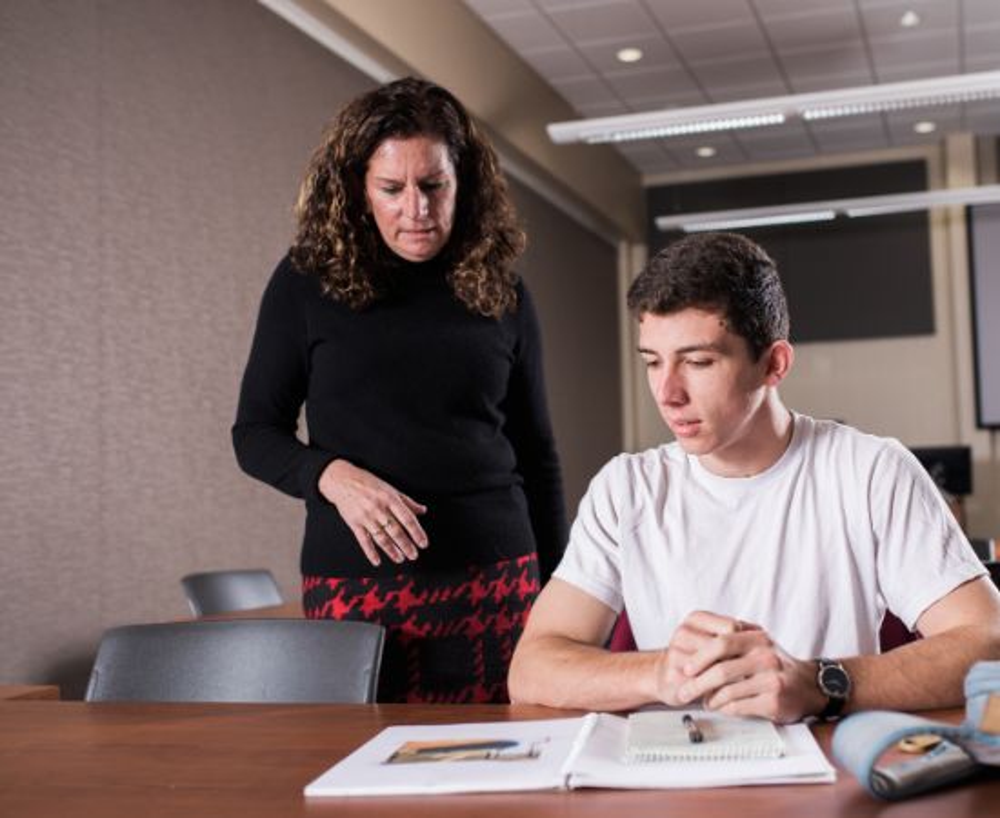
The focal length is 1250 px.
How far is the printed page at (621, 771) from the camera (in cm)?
110.4
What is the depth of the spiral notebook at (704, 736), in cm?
122.9
